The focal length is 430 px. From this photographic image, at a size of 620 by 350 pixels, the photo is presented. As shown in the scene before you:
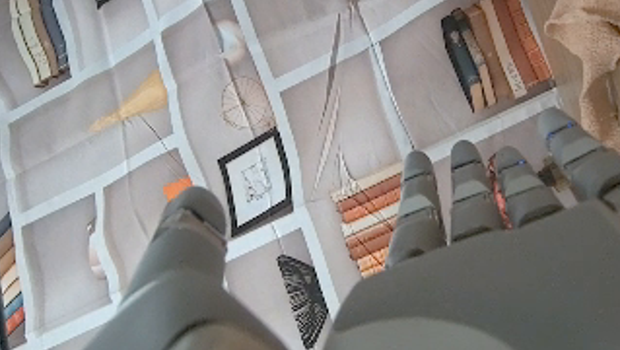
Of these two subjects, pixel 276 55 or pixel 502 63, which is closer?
pixel 502 63

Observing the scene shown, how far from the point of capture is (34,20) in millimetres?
786

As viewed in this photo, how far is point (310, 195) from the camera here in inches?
22.88

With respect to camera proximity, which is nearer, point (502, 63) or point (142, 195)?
point (502, 63)

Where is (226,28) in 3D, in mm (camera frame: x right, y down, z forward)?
(-110, -189, 621)

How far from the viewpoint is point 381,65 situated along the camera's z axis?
55.3cm

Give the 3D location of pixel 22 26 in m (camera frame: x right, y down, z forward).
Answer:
(-0.447, -0.226, 0.791)

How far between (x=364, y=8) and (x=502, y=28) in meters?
0.188

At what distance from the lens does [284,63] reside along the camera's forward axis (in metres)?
0.606

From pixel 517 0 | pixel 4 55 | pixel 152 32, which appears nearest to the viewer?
pixel 517 0

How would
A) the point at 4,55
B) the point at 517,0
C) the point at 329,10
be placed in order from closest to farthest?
1. the point at 517,0
2. the point at 329,10
3. the point at 4,55

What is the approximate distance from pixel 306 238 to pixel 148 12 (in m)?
0.387

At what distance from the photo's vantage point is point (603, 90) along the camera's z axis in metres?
0.288

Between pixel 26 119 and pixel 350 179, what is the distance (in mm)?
545

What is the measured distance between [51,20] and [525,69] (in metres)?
0.738

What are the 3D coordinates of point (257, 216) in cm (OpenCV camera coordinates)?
(-6.3, 4.9, 61.7)

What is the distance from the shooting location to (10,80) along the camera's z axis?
797 mm

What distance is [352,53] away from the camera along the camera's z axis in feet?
1.895

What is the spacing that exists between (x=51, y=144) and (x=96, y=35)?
16.7 centimetres

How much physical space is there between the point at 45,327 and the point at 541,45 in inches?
30.55

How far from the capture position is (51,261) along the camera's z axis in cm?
74.4

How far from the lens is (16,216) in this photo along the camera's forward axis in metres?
0.775
